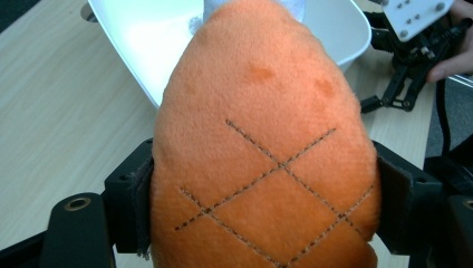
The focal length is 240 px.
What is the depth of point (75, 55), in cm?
33.5
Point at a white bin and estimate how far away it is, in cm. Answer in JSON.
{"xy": [138, 50], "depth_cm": 33.2}
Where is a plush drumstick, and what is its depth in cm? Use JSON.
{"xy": [262, 162], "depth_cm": 6.4}
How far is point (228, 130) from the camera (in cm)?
6.5
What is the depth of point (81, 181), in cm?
27.2
